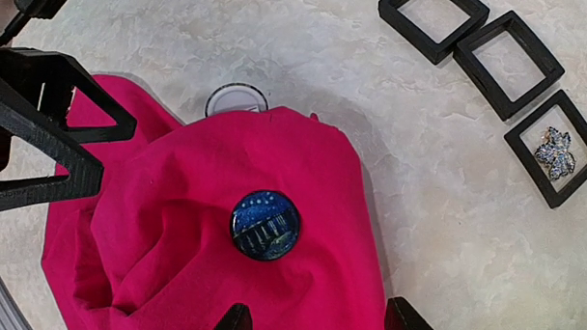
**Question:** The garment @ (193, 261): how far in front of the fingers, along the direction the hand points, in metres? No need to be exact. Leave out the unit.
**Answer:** 0.06

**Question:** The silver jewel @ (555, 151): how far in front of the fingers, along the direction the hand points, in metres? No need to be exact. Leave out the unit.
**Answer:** 0.12

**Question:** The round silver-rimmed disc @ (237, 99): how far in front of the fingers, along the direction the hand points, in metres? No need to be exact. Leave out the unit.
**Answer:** 0.20

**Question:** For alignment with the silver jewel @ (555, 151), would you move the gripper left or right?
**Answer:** right

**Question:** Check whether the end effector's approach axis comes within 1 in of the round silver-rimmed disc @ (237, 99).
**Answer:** no

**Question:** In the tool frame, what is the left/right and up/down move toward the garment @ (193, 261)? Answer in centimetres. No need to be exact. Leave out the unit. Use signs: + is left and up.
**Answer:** [7, -4]

